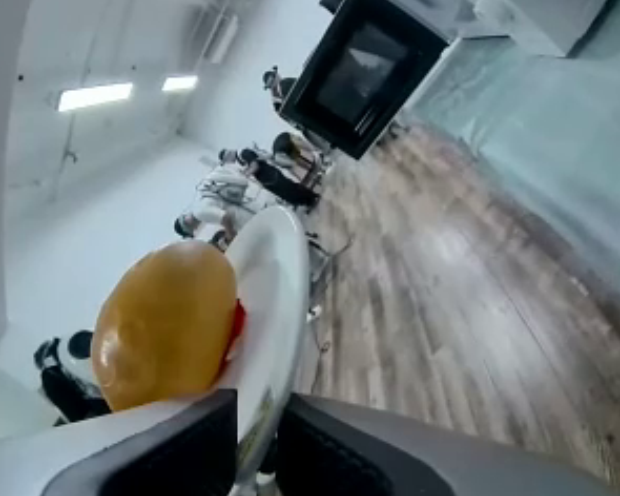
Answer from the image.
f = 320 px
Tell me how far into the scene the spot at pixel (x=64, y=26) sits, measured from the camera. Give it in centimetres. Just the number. 199.3
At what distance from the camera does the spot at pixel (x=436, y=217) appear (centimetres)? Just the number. 176.5
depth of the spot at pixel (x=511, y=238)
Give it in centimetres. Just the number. 119.8
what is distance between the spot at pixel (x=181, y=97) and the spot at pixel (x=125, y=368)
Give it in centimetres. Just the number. 596.4
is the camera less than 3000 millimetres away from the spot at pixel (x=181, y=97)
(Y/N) N
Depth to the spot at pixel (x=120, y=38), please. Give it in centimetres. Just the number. 289.1
